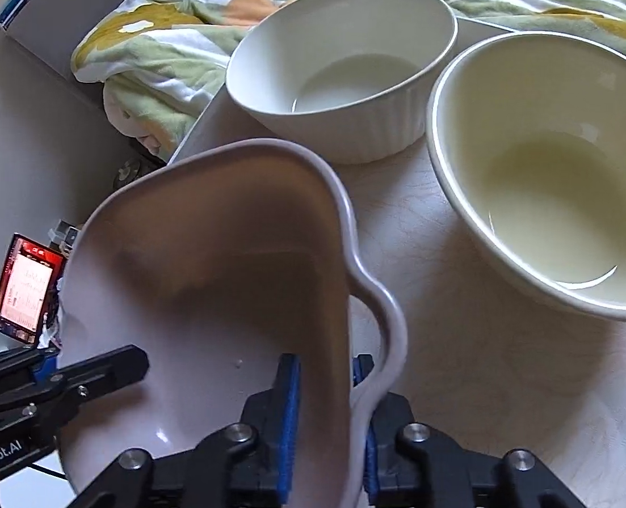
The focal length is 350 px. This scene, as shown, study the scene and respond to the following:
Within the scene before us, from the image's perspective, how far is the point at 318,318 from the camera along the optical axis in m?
0.148

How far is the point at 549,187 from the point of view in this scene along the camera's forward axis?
0.124 m

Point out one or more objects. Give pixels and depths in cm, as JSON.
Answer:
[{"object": "counter", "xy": [578, 402], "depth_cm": 9.5}, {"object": "cream bowl", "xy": [578, 175], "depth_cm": 11.6}, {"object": "white ribbed bowl", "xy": [345, 62], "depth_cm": 18.7}]

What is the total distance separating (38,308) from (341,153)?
3.164 ft

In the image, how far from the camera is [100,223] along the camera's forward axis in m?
0.145

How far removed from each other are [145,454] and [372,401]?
2.16 inches

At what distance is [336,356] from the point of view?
0.136 metres

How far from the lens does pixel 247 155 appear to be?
0.398 ft

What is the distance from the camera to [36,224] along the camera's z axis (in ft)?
2.906

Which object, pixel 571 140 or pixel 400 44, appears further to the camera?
pixel 400 44

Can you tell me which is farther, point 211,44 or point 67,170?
point 67,170

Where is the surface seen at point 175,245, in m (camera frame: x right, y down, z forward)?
(-0.068, -0.005, 0.165)

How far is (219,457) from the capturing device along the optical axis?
0.214 feet

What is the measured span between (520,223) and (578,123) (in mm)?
53

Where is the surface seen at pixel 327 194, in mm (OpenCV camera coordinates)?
(4, -18, 106)

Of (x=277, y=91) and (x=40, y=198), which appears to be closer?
(x=277, y=91)

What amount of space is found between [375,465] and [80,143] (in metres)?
1.167

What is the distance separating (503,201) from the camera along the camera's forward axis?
13.1cm
